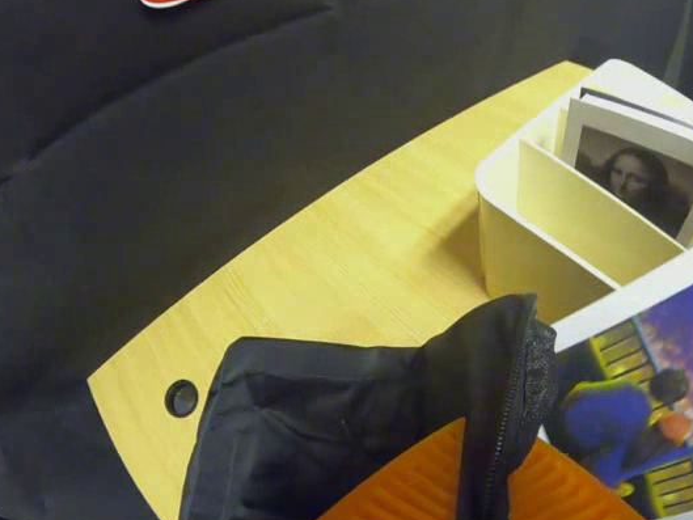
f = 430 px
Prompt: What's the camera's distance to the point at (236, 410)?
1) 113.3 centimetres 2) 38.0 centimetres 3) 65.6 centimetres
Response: 2)

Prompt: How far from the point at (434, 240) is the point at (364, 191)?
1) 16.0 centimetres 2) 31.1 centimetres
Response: 1)

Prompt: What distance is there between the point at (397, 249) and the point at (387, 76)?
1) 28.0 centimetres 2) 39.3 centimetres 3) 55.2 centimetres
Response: 1)

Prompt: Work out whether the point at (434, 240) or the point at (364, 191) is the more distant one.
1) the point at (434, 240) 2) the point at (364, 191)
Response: 2)

